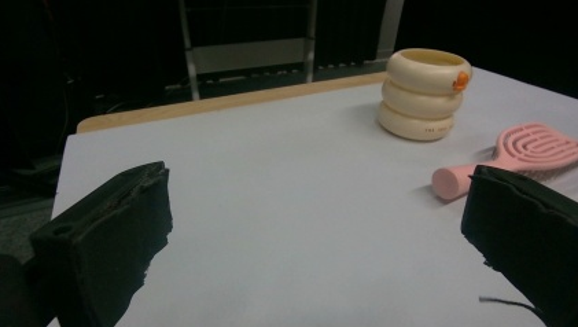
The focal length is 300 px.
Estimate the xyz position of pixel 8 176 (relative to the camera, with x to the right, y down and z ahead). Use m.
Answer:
(-1.044, 0.048, 1.101)

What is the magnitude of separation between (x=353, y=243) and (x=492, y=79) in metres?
0.569

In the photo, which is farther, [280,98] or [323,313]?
[280,98]

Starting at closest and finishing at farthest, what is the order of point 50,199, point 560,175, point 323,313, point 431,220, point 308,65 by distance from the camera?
point 323,313
point 431,220
point 560,175
point 50,199
point 308,65

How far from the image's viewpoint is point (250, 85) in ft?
6.993

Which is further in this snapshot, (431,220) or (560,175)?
(560,175)

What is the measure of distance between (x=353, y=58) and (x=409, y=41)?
4.418ft

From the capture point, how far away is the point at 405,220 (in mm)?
277

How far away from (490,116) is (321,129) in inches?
11.10

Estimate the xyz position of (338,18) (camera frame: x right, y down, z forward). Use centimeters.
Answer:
(38.3, -112.5, 230.7)

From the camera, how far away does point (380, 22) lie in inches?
97.09

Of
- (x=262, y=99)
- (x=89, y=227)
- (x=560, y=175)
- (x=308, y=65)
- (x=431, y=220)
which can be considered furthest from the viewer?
(x=308, y=65)

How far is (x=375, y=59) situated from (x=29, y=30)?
236.9 cm

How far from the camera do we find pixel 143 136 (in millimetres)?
388

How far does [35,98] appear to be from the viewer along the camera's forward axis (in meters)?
1.172

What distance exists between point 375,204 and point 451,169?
0.254 ft

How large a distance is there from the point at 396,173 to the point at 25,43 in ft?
4.590

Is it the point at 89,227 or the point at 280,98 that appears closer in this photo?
the point at 89,227

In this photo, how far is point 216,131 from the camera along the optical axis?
1.331ft

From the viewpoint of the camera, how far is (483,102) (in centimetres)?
51.5

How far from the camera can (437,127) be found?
382mm

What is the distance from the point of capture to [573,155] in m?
0.326

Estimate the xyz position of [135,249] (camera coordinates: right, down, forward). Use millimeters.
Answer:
(-38, 21, 73)
